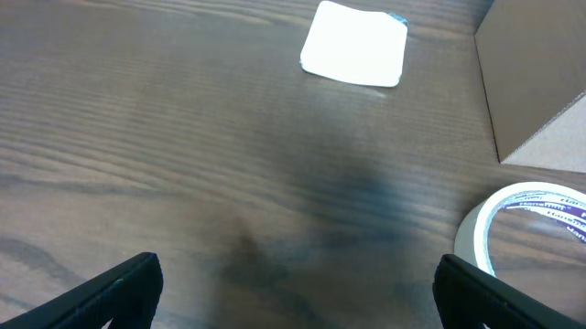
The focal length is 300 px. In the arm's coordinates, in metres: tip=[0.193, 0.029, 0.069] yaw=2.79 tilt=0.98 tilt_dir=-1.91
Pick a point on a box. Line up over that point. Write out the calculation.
Box: pixel (532, 30)
Going straight down, the gripper lands at: (294, 297)
Offset right in the image ≈ 0.144 m
Offset up in the image ≈ 0.141 m
Image right, in the arm's axes = (cos(yaw), sin(yaw)) = (cos(2.79), sin(2.79)) = (-0.939, 0.344)
Image up, in the arm's axes = (-sin(yaw), cos(yaw)) = (-0.344, -0.939)
Move = offset right × image right + offset up × image up = 0.144 × (-0.939, 0.344) + 0.141 × (-0.344, -0.939) = (-0.184, -0.083) m
New position = tip + move = (0.193, 0.029) + (-0.184, -0.083) = (0.009, -0.054) m
Length of the move = √((-0.184)² + (-0.083)²) = 0.202 m
Already lined up (within 0.02 m)? 0.202 ≥ 0.02, so no
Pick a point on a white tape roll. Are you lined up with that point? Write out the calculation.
White tape roll: pixel (548, 199)
Going straight down, the gripper lands at: (294, 297)
Offset right in the image ≈ 0.147 m
Offset up in the image ≈ 0.050 m
Image right, in the arm's axes = (cos(yaw), sin(yaw)) = (cos(2.79), sin(2.79)) = (-0.939, 0.344)
Image up, in the arm's axes = (-sin(yaw), cos(yaw)) = (-0.344, -0.939)
Move = offset right × image right + offset up × image up = 0.147 × (-0.939, 0.344) + 0.050 × (-0.344, -0.939) = (-0.155, 0.004) m
New position = tip + move = (0.193, 0.029) + (-0.155, 0.004) = (0.038, 0.033) m
Length of the move = √((-0.155)² + 0.004²) = 0.155 m
Lined up (within 0.02 m)? 0.155 ≥ 0.02, so no
